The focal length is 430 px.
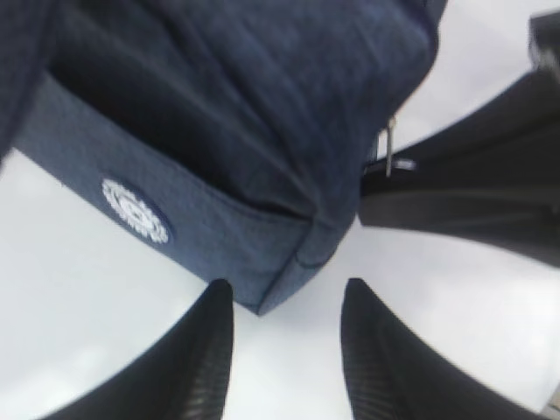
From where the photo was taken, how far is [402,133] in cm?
26.2

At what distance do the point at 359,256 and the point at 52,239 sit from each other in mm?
160

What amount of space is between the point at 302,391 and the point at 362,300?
125 millimetres

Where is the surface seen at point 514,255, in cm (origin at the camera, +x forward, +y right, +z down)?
(24.0, 12.9, 3.3)

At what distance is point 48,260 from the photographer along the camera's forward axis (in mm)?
219

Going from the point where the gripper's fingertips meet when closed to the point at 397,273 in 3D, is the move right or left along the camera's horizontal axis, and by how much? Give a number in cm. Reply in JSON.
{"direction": "right", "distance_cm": 6.0}

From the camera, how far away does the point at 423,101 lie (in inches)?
10.73

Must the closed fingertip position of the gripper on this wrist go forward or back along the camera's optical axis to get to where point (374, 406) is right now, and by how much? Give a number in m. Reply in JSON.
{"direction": "back", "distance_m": 0.036}

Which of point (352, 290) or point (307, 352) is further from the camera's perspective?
point (307, 352)

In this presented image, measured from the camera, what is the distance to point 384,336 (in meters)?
0.086

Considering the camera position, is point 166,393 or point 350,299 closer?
point 166,393

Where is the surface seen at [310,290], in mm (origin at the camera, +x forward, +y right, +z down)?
(223, 16, 49)

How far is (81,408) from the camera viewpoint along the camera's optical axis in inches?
2.49

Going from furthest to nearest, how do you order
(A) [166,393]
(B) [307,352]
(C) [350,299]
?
1. (B) [307,352]
2. (C) [350,299]
3. (A) [166,393]

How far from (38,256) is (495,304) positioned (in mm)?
238

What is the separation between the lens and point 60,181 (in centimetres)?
22.1

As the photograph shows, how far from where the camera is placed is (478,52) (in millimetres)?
290

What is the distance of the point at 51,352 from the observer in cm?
20.4

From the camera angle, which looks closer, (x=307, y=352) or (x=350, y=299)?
(x=350, y=299)

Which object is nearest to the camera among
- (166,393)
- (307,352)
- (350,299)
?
(166,393)

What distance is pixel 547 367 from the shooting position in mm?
220

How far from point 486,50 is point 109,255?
26.8 centimetres

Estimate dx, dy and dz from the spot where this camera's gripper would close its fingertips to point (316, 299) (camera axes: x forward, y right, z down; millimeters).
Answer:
(101, 16, 22)

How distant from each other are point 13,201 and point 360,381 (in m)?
0.210

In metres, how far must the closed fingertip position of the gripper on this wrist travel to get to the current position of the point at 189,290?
0.112

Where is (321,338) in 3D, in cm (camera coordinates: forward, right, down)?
(21.5, 2.1, 7.1)

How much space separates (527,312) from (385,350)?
0.614 ft
